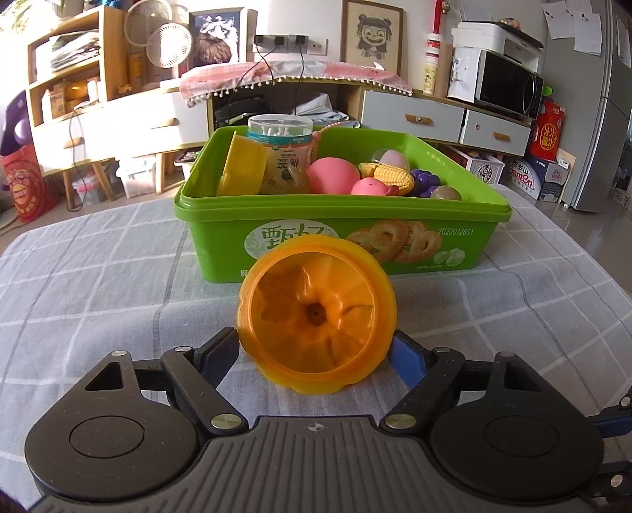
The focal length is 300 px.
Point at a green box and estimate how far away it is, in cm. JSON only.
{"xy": [233, 230], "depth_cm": 17.2}
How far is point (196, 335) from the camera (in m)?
0.16
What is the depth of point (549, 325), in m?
0.19
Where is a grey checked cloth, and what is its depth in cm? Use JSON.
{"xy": [93, 285], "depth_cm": 19.1}
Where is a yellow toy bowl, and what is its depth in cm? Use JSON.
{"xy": [316, 312], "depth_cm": 14.9}
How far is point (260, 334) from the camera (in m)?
0.13
